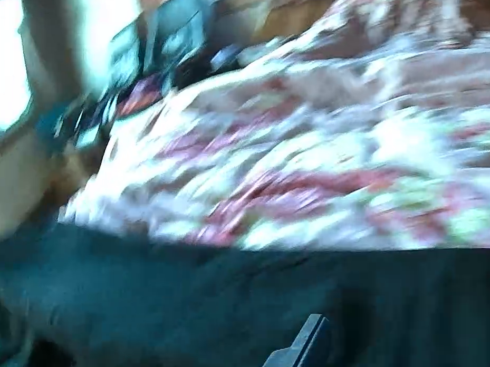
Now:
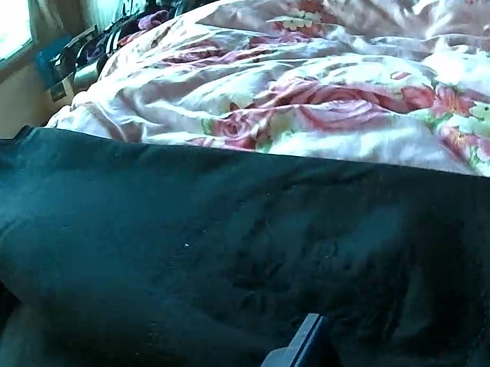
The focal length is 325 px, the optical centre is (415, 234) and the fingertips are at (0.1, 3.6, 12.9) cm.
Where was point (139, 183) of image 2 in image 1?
[151, 273]
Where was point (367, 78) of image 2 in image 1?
[318, 165]
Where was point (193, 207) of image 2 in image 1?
[192, 292]
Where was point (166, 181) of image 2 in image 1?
[171, 271]
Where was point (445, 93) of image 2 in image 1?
[376, 173]
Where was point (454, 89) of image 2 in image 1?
[383, 168]
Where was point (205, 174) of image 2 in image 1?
[199, 266]
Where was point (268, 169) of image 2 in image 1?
[241, 261]
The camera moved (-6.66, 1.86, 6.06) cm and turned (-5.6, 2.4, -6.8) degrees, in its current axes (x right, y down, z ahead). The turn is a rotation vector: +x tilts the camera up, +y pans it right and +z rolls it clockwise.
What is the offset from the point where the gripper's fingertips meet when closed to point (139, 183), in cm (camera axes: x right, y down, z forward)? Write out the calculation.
Same point in image 1: (151, 273)
Lens distortion: too large to triangulate
Estimated depth: about 15.9 cm
Right of the camera: about -18.8 cm
Down from the camera: about -3.4 cm
Offset = (right, down, depth) - fingertips = (-18.8, -3.4, 15.9) - (0.1, 3.6, 12.9) = (-18.9, -7.0, 3.0) cm
Between the fingers? no
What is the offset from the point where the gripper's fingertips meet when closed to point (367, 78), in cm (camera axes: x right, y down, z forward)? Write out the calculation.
Same point in image 1: (318, 165)
Lens distortion: noticeable, but triangulation still works here
Corrected for the turn = (318, 165) rotated by (5.6, -2.4, 6.8) degrees = (311, 117)
Disparity in x = 311 - 367 = -56 px
Pixels from centre = 311 - 415 = -104 px
Depth = (focal length * move right - pixels from centre * move ahead) / disparity = (325 * (-6.66) - (-104) * 6.06) / (-56) = (-2164.5 - (-630.24)) / (-56) = -1534.26 / (-56) = 27.4 cm
Right of the camera: about -4.5 cm
Down from the camera: about -14.5 cm
Offset = (right, down, depth) - fingertips = (-4.5, -14.5, 27.4) - (0.1, 3.6, 12.9) = (-4.6, -18.1, 14.5) cm
Between the fingers? no
